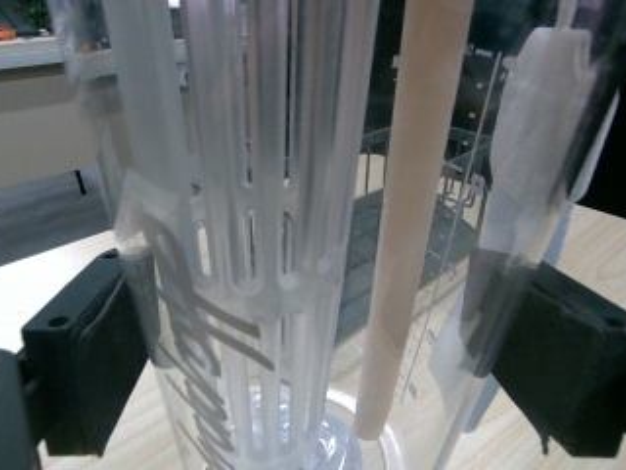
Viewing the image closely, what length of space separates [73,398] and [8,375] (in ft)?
0.037

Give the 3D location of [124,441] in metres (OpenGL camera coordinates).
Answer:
(-0.103, -0.113, -0.223)

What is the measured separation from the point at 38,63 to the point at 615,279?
1.508 meters

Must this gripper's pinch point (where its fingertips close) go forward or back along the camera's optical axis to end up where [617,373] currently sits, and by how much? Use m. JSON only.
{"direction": "back", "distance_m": 0.045}

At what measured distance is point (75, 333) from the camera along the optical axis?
63 millimetres

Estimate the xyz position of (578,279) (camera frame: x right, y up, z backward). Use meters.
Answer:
(0.215, -0.036, -0.365)

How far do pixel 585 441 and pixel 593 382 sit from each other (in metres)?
0.012

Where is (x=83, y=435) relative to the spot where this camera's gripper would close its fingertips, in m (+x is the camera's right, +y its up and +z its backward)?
(-0.037, -0.026, 0.047)

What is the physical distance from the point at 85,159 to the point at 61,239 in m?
0.409

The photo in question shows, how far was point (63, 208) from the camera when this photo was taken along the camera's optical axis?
191.4 cm

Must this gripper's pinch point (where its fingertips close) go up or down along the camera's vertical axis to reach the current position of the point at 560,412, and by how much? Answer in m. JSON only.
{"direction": "down", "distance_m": 0.023}

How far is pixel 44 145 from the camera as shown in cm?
136.4

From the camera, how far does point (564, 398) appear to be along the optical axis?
75 millimetres

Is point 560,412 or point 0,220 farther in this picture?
point 0,220

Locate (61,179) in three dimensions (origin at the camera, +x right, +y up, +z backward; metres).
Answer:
(-1.371, 0.304, -2.197)

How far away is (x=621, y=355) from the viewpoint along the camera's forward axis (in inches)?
2.67

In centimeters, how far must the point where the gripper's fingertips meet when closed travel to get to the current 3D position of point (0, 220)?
220.9

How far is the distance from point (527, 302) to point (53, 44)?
5.171 ft

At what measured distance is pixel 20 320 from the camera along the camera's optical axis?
12.00 inches

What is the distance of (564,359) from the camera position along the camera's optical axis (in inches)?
2.92

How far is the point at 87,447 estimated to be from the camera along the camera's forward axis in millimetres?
68

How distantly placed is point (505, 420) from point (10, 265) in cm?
41.3

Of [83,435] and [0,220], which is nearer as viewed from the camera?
[83,435]

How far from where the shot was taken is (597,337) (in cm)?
6.8
